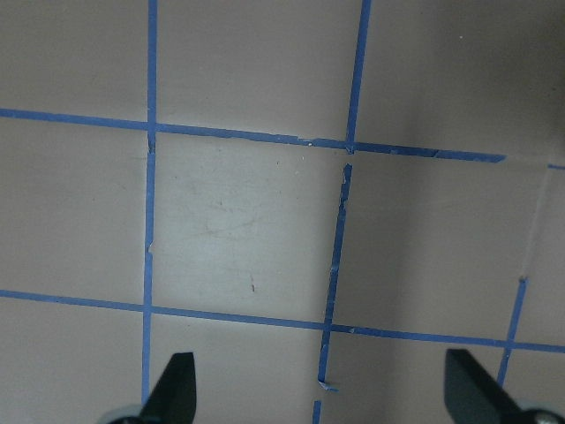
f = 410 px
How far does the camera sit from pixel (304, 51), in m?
The camera is 0.472 m from pixel (304, 51).
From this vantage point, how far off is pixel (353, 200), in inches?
Depth: 20.0 in.
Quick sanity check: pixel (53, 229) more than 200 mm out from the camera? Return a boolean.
True
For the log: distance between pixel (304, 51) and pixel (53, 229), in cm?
Close to 38.9 cm.
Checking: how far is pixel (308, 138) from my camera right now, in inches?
19.4 in, roughly.
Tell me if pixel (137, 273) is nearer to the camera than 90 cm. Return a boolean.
True
